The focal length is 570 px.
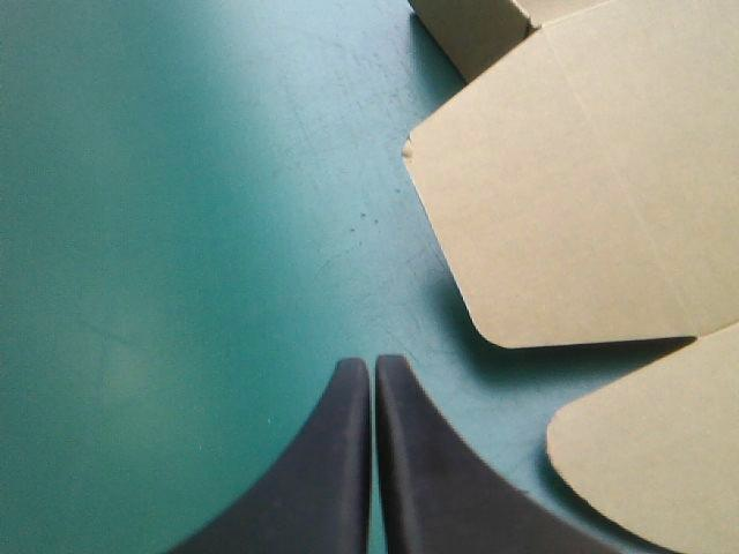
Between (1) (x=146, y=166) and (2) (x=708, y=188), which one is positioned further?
(1) (x=146, y=166)

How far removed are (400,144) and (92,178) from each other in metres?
0.236

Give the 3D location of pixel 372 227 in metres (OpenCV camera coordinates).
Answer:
(0.005, -0.014, 0.378)

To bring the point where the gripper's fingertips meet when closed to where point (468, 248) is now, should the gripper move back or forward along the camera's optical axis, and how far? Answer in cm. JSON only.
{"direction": "forward", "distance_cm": 16.4}

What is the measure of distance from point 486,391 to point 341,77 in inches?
11.09

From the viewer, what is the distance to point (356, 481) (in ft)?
0.248

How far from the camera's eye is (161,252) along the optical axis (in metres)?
0.392

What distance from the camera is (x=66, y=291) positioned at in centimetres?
38.4

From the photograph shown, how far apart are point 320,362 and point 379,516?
0.090 m

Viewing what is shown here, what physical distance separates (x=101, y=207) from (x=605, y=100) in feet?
1.131

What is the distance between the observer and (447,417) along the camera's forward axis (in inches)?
11.91

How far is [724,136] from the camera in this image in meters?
0.277

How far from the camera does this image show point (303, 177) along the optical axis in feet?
1.352

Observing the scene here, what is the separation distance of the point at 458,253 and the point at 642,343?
116 mm

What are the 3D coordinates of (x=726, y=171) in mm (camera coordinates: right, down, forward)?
(172, -37, 274)

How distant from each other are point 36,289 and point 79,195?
80 mm

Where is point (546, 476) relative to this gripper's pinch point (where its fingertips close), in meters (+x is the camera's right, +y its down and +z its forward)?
(0.087, 0.079, 0.160)

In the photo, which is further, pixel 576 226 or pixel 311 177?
pixel 311 177

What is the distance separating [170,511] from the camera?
0.295 m

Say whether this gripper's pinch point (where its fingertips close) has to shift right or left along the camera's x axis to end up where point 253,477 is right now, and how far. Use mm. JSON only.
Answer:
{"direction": "left", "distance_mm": 59}

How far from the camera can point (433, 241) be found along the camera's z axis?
0.365m

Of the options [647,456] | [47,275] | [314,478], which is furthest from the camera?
[47,275]

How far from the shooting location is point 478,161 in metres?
0.294

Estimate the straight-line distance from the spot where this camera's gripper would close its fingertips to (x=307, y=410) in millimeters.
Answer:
206

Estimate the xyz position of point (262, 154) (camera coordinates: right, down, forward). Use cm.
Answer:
(-7.7, -7.1, 43.1)

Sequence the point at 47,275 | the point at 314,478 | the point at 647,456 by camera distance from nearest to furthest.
the point at 314,478 → the point at 647,456 → the point at 47,275
